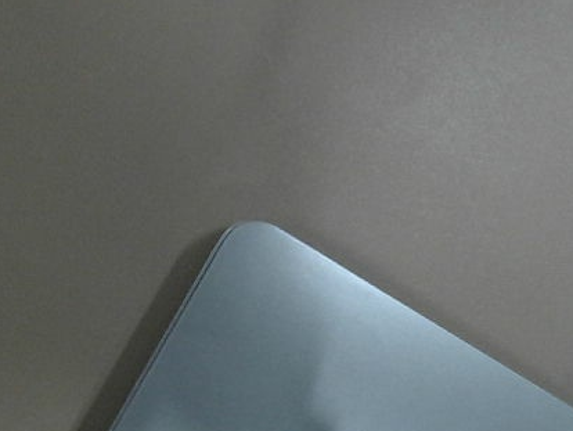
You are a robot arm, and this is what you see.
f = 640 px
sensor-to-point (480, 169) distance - 8.3 inches
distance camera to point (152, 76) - 7.1 inches
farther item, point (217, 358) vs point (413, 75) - point (413, 75)
